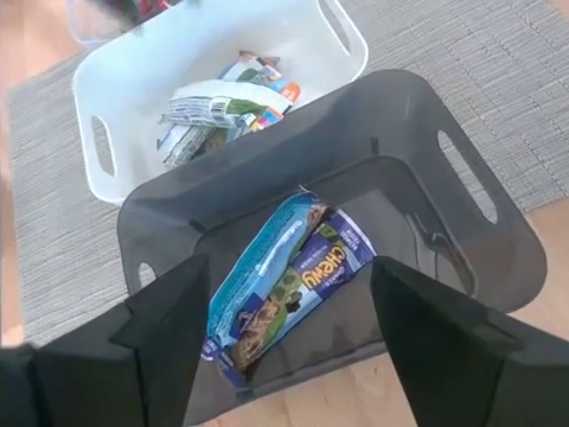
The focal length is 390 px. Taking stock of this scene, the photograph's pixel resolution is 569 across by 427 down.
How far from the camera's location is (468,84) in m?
0.290

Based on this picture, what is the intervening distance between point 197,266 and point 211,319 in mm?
137

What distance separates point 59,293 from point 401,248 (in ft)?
0.895

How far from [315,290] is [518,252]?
12.6cm

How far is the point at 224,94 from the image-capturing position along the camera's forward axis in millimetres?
289

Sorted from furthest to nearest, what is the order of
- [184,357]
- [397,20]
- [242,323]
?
[397,20]
[242,323]
[184,357]

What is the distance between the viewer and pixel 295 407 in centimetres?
24.5

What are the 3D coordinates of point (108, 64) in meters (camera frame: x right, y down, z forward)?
(-0.143, -0.121, 0.302)

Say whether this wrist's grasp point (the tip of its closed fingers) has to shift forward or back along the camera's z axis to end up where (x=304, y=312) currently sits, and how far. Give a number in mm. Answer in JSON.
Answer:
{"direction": "forward", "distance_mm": 121}

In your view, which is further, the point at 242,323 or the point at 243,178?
the point at 243,178

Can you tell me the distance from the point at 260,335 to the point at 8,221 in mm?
288

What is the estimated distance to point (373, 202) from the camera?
0.275 metres

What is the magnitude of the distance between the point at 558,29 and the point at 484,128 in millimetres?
93

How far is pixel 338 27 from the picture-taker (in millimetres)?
329

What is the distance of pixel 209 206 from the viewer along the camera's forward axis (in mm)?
284

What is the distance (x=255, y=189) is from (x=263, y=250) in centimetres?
6.8

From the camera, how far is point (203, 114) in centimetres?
28.8

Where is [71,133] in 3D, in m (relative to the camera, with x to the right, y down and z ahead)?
(-0.212, -0.080, 0.368)

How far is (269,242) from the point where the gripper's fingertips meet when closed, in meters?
0.123

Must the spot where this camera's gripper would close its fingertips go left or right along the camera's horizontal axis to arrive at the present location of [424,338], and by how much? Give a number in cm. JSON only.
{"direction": "right", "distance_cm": 2.7}

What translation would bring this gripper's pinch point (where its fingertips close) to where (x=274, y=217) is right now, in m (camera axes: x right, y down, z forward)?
(-0.008, -0.016, 0.132)

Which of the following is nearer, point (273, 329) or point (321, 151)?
point (273, 329)

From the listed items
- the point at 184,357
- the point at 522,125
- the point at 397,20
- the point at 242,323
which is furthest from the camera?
the point at 397,20

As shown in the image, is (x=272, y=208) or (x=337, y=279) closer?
(x=337, y=279)

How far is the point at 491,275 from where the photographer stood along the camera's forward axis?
24.4 cm

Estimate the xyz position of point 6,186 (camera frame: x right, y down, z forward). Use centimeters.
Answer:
(-28.0, -2.7, 36.5)

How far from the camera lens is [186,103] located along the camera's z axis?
0.291 meters
